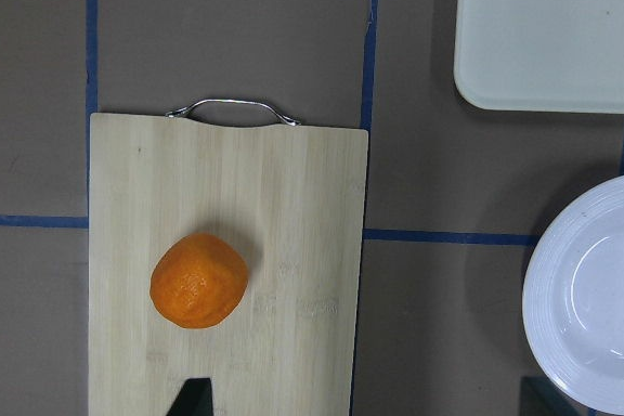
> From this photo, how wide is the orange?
76 millimetres
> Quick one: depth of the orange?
388 millimetres
